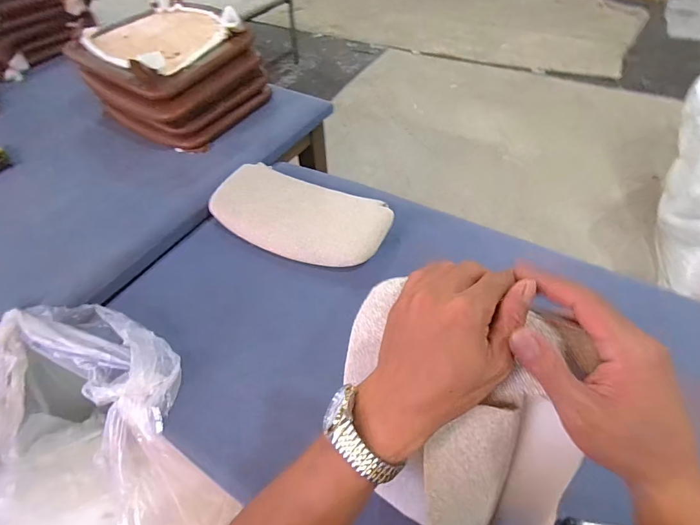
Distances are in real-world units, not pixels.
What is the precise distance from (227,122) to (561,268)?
1.04m

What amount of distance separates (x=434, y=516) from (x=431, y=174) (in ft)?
7.14

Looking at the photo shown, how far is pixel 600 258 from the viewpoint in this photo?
6.017 ft

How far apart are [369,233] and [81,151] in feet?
3.09

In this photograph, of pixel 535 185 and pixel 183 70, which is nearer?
pixel 183 70

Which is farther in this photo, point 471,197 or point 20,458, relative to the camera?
point 471,197

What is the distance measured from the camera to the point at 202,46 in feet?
3.43

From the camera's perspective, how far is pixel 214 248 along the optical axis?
888mm

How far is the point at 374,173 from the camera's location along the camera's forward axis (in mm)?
2162

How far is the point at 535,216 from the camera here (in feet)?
6.55

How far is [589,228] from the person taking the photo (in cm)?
192.9

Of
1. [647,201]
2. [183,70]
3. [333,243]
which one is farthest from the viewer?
[647,201]

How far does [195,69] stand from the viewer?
104.1cm

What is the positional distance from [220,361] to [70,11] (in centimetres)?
160.8

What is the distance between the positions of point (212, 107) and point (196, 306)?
0.67 metres

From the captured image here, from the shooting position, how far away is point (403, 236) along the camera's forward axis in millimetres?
905

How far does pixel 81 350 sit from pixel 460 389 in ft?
2.50

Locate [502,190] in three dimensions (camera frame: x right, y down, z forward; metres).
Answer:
(0.863, -0.405, 2.114)

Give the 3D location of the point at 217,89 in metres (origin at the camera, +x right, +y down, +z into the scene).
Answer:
(-0.395, -0.518, 1.119)

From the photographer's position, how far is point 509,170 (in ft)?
7.31

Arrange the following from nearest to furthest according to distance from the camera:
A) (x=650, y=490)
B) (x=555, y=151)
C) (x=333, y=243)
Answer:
(x=650, y=490) < (x=333, y=243) < (x=555, y=151)

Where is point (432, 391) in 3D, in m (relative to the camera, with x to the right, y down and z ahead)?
(0.052, 0.080, 0.233)

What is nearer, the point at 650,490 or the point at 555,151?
the point at 650,490
